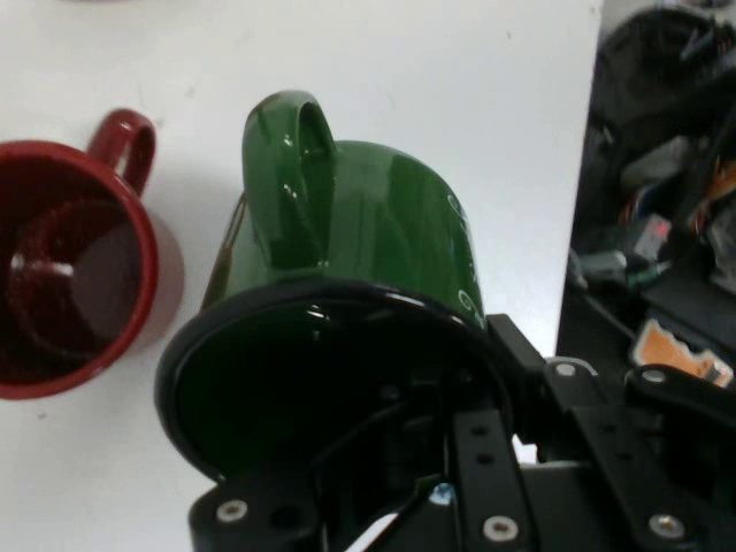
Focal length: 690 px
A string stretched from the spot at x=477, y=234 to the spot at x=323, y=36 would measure 13 centimetres.
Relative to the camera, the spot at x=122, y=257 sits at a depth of 35 centimetres.
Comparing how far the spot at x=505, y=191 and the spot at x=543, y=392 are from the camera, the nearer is the spot at x=543, y=392.
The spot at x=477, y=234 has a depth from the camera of 37 centimetres.
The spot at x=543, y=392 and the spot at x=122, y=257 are 26 centimetres apart.
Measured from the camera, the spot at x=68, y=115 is 36 centimetres away.
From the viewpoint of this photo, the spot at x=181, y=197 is 36 centimetres away.
